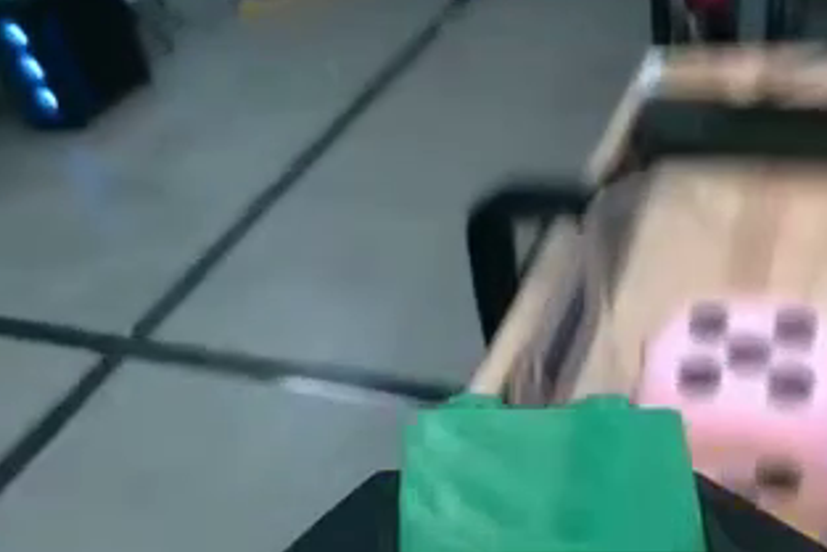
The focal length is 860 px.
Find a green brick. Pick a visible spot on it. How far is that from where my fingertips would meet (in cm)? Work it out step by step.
Where the fingertips would meet: at (544, 509), depth ≈ 11.0 cm
Green brick: at (550, 532), depth ≈ 8.8 cm
Forward = object depth - fingertip depth = 8.8 - 11.0 = -2.2 cm
Right of the fingertips ≈ -0.1 cm
Down from the fingertips ≈ -0.1 cm
Distance = √(forward² + right² + down²) = √((-2.2)² + (-0.1)² + (-0.1)²) = 2.2 cm
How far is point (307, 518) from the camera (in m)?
1.564
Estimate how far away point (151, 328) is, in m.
2.120
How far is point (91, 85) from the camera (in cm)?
321.8
